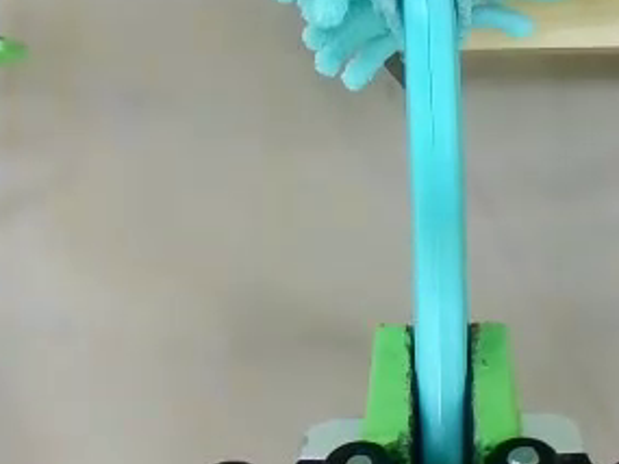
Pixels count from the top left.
line length point (x=457, y=387) to point (x=589, y=137) (centimetres) = 45
more remote of point (x=172, y=237) and point (x=457, y=387) = point (x=172, y=237)
estimated 3D distance, point (x=535, y=92) to point (x=172, y=237) (centimetres) = 30
